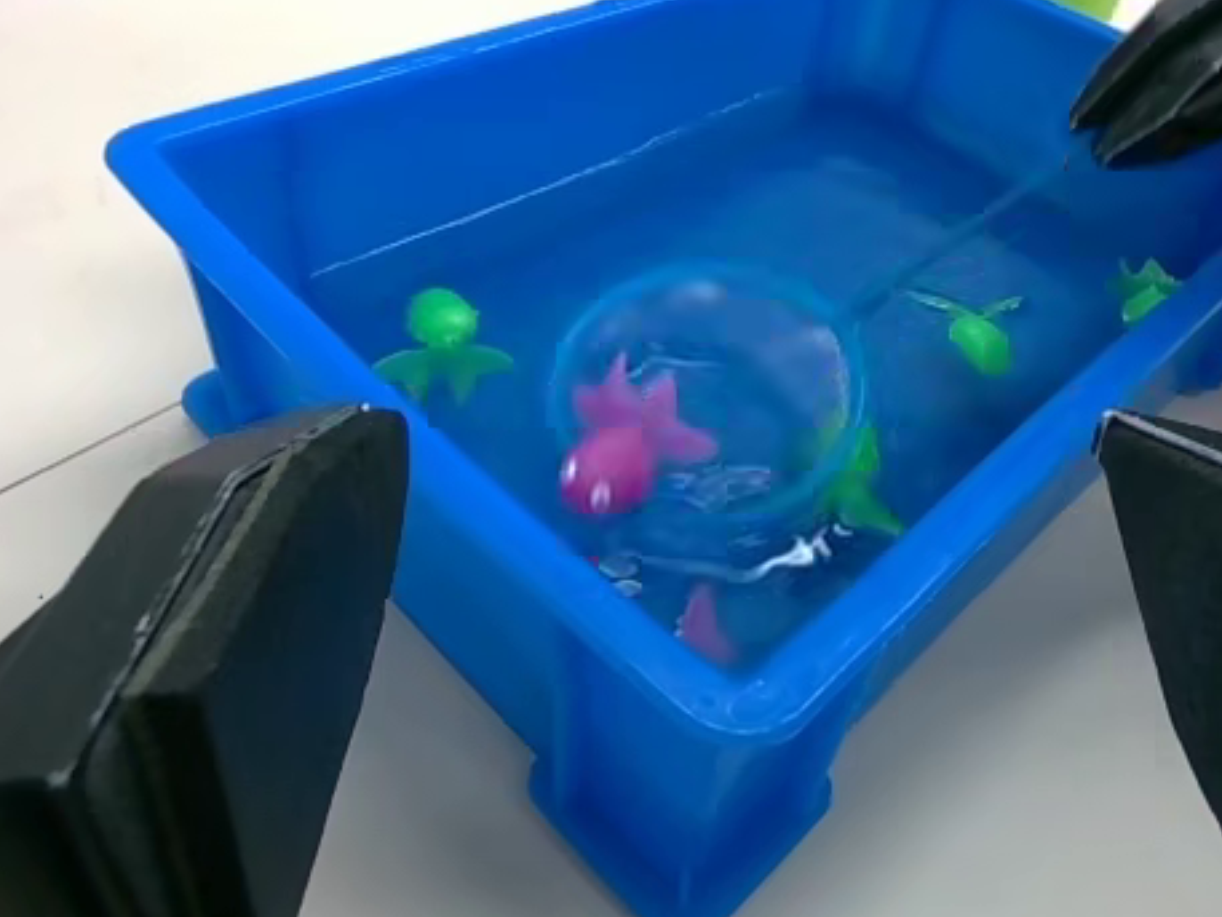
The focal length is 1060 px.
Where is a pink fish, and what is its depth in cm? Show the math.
Pixel: (635, 431)
Endpoints: (558, 481), (675, 400)
Size in the image = sqrt((675 - 558)**2 + (481 - 400)**2) = 142 px
True size ~ 3.3 cm
Distance from the camera = focal length * true size / size in the image = 1060 * 3.3 / 142 = 24.6 cm
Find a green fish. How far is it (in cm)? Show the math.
Pixel: (450, 356)
Endpoints: (407, 321), (475, 389)
Size in the image = sqrt((475 - 407)**2 + (389 - 321)**2) = 96 px
True size ~ 2.4 cm
Distance from the camera = focal length * true size / size in the image = 1060 * 2.4 / 96 = 26.5 cm
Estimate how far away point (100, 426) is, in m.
0.26
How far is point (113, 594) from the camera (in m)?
0.06
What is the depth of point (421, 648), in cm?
22.3
